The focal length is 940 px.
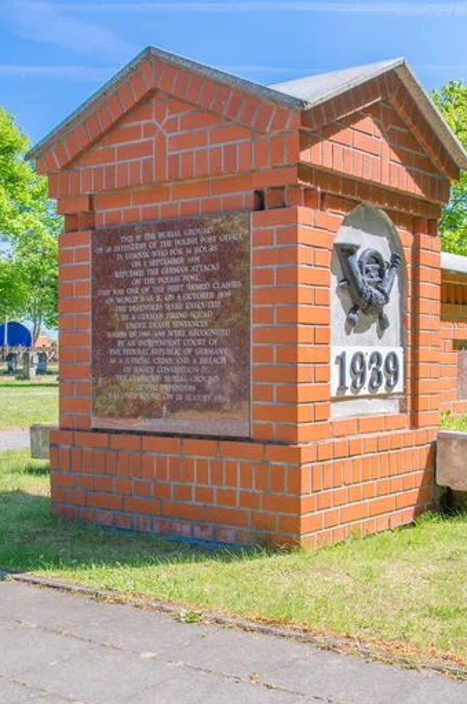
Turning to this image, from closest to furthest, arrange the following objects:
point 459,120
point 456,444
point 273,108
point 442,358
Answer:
point 273,108 → point 456,444 → point 442,358 → point 459,120

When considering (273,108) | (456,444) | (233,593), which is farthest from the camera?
(456,444)

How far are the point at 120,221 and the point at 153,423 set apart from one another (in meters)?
1.60

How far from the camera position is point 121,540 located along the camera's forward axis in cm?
681

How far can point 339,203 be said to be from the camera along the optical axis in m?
6.74

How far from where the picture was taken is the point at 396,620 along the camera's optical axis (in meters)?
4.67

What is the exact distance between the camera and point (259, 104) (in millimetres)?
6358

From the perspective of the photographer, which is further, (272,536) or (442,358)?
(442,358)

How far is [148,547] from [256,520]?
2.64 feet

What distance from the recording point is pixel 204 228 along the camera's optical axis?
6.73 metres

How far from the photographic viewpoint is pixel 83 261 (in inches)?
294

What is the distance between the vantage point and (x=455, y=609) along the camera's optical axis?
4.83 meters

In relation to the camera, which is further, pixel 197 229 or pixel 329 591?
pixel 197 229

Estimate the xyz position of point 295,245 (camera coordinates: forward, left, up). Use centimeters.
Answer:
(627, -41, 71)

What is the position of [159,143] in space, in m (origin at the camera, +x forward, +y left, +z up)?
(7.01, 0.55, 1.55)

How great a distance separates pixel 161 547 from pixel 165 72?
3.44 m

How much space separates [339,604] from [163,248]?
312 cm

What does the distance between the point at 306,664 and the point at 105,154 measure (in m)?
4.55

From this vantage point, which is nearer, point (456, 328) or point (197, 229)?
point (197, 229)

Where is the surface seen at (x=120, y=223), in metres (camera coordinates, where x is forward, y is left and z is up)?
(7.29, 0.87, 0.99)

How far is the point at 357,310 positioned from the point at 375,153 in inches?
47.1

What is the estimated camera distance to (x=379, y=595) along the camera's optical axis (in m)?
5.14

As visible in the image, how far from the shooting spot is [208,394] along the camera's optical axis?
264 inches
